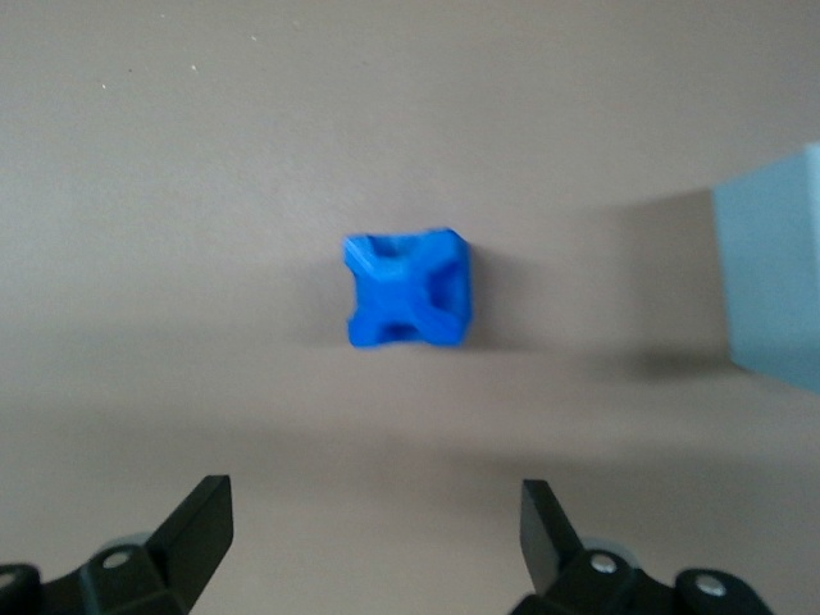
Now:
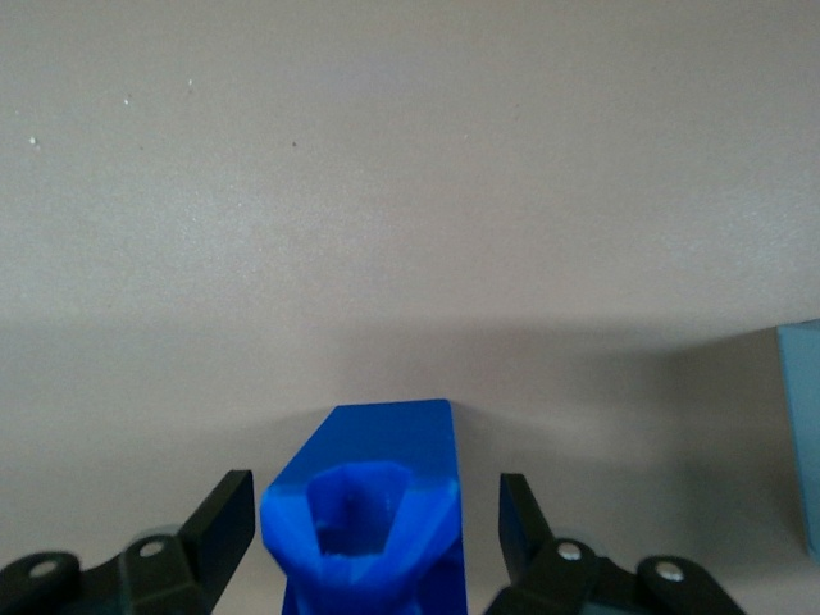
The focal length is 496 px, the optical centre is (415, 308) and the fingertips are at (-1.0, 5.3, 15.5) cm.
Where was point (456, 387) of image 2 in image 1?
[460, 218]
